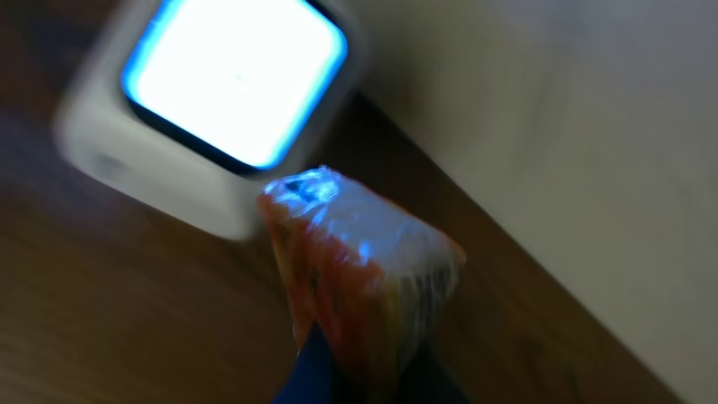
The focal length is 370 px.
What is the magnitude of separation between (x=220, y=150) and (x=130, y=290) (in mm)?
101

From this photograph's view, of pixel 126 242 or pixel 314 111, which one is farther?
pixel 126 242

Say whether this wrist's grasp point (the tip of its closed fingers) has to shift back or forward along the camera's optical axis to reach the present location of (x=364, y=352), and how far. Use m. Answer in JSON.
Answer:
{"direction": "back", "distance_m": 0.026}

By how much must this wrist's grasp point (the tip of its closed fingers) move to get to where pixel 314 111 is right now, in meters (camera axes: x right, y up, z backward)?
(-0.017, 0.073, -0.062)

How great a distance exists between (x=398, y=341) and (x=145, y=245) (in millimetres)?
174

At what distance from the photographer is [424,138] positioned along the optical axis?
0.28 m

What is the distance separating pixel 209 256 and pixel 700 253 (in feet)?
1.04

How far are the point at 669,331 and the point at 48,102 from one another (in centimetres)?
54.2

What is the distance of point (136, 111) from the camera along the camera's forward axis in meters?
0.13

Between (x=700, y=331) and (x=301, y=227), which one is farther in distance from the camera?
(x=700, y=331)

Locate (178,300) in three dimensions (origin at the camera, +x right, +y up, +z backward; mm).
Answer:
(-96, -54, -197)

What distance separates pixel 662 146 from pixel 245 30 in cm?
21.3

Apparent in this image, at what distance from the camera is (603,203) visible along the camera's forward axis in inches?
9.63

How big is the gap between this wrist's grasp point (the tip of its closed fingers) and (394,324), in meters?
0.03

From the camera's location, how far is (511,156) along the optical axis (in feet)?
0.83

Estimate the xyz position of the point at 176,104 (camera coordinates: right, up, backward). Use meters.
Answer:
(-0.067, 0.036, -0.136)

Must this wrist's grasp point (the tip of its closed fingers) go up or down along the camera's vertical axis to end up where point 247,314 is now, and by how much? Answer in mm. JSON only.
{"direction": "down", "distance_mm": 33}

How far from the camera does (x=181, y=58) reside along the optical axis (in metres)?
0.14

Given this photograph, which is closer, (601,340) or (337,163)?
(337,163)

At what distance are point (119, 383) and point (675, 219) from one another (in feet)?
1.09

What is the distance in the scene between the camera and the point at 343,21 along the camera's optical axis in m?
0.17

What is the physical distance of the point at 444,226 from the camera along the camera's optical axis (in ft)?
1.00

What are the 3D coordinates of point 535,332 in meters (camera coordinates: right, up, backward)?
(0.176, -0.130, -0.354)

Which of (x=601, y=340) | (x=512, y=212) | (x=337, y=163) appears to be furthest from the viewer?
(x=601, y=340)

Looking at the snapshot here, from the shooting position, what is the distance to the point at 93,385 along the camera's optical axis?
0.17 meters

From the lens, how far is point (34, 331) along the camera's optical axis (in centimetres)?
16.6

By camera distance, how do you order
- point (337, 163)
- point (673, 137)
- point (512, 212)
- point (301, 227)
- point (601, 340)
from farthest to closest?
point (601, 340), point (512, 212), point (337, 163), point (673, 137), point (301, 227)
